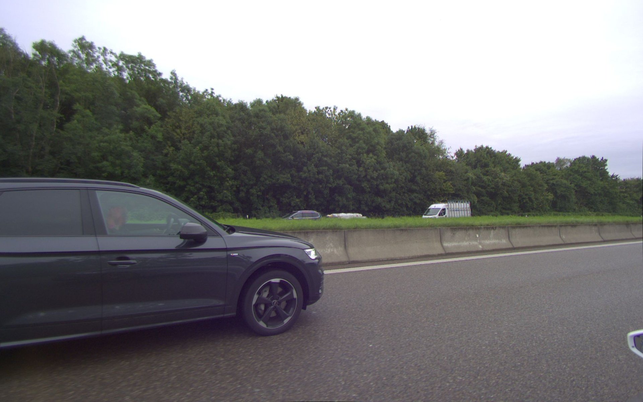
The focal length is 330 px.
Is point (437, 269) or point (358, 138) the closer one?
point (437, 269)

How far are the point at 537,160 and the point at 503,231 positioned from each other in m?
81.9

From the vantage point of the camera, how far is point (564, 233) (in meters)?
13.9

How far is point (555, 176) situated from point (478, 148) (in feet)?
74.5

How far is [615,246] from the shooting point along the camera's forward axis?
12222 millimetres

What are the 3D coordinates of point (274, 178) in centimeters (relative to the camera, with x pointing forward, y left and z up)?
(3869, 582, 277)

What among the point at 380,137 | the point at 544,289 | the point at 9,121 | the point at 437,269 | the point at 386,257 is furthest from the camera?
the point at 380,137

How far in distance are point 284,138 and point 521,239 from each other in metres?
30.8

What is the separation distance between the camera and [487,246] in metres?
11.1

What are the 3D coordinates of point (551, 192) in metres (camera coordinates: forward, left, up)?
(74.68, -51.52, 2.40)

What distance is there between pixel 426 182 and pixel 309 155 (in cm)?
2101

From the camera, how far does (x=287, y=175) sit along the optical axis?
39112mm

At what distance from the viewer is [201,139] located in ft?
112

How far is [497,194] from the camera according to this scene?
6064 centimetres

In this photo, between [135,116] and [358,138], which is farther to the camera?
[358,138]

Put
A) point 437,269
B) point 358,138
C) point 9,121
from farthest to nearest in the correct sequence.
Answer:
point 358,138, point 9,121, point 437,269

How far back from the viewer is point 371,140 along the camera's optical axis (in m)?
46.0

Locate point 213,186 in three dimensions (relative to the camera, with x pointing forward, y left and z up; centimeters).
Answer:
(4093, 1368, 205)

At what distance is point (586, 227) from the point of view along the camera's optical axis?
14978 millimetres

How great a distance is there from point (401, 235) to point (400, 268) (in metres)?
2.09

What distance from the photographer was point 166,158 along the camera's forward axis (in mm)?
34817

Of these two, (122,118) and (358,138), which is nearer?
(122,118)

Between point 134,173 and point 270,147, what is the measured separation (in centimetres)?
1422
